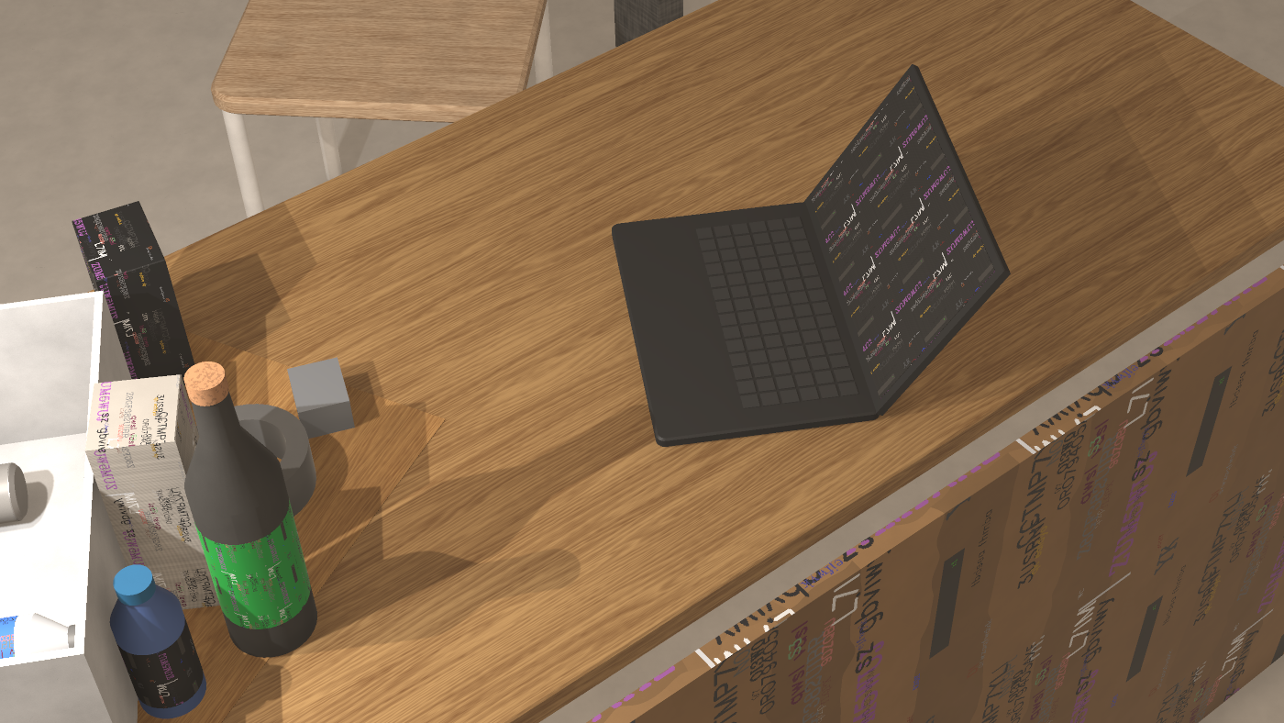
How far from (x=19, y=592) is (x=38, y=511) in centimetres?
9.2

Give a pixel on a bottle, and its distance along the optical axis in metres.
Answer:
[246, 525], 1.383 metres

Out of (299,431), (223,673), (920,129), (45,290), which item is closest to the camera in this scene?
(223,673)

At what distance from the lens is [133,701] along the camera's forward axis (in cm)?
145.6

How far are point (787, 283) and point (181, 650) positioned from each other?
0.712m

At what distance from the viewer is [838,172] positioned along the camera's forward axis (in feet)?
6.066

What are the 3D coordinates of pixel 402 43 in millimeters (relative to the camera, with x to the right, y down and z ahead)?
(-344, -456, 2546)

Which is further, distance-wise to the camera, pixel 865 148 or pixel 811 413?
pixel 865 148

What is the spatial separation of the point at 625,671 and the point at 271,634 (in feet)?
2.985

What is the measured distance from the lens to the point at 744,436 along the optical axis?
65.60 inches

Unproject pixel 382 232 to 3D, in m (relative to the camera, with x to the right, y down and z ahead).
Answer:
(-0.276, -0.137, 1.890)

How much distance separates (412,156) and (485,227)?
0.499 ft

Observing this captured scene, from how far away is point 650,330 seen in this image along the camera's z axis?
1.757m

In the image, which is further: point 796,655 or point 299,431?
point 299,431

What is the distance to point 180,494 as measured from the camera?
1.436 m

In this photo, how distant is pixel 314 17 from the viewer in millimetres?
2598

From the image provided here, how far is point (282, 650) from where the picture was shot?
1500 millimetres

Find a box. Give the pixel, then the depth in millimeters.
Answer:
[136,290], 1633 millimeters

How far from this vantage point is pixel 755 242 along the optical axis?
1.845 metres
